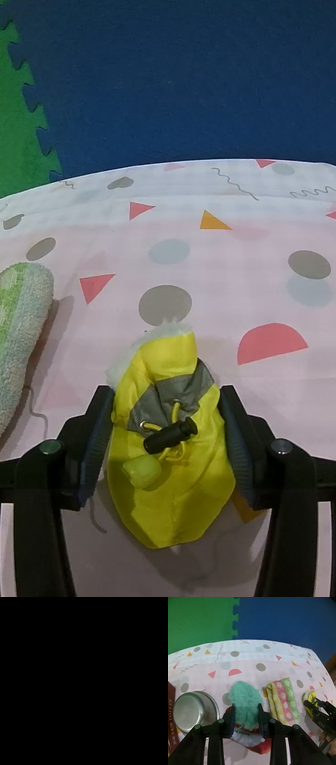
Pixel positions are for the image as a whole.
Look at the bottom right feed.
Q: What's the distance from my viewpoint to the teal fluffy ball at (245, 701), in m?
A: Roughly 0.112m from the viewpoint.
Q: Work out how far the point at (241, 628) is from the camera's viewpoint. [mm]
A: It's roughly 289mm from the lens.
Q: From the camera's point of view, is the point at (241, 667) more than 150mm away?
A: yes
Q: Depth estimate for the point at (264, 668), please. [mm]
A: The camera is 250mm from the point at (264, 668).
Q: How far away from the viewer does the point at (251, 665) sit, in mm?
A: About 248mm.
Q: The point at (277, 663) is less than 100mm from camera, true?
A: no
